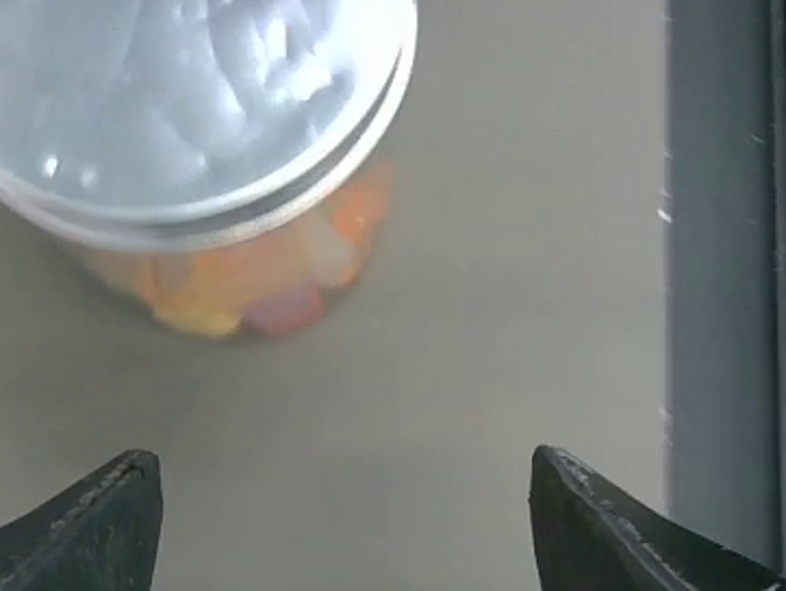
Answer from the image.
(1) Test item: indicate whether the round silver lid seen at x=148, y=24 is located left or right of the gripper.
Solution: It's left for the round silver lid seen at x=148, y=24.
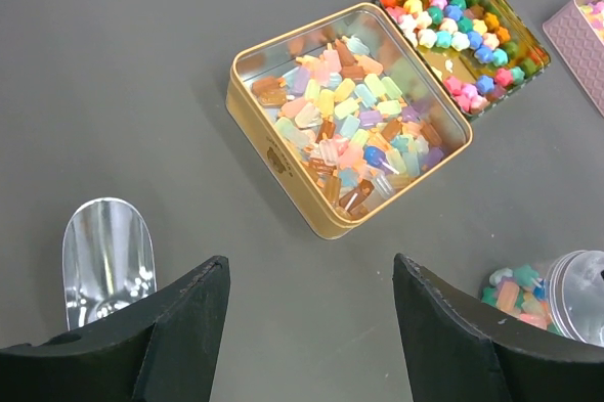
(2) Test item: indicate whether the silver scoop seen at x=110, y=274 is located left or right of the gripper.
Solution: It's left for the silver scoop seen at x=110, y=274.
